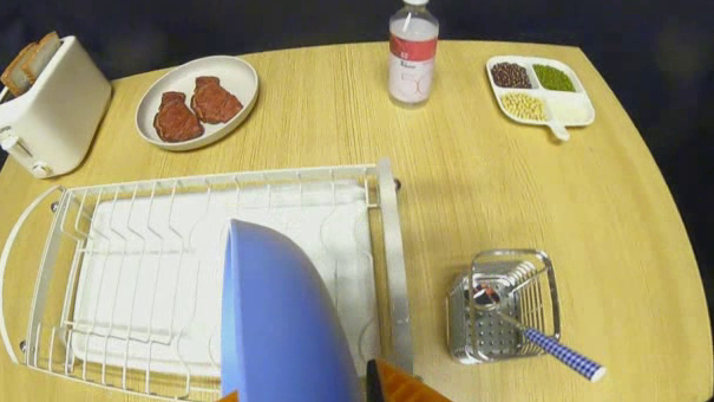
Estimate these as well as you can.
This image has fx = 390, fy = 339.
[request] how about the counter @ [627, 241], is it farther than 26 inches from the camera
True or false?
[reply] false
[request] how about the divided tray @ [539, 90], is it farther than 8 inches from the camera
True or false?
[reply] true
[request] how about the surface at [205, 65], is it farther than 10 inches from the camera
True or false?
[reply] true
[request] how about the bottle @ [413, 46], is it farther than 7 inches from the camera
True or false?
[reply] true
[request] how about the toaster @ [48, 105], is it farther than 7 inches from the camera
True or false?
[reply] true
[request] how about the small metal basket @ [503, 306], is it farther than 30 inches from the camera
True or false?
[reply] false
